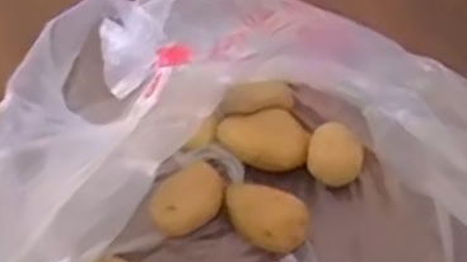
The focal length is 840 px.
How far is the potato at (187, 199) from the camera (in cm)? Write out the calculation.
Endpoints: (152, 221), (223, 176)
True size: about 7.4 cm
Apparent size = sqrt((223 - 152)^2 + (221 - 176)^2) = 84 px
Distance = focal length * true size / apparent size = 840 * 7.4 / 84 = 74.0 cm
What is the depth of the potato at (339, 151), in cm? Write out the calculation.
Endpoints: (334, 121), (334, 189)
True size: about 6.1 cm
Apparent size = 189 - 121 = 68 px
Distance = focal length * true size / apparent size = 840 * 6.1 / 68 = 75.4 cm
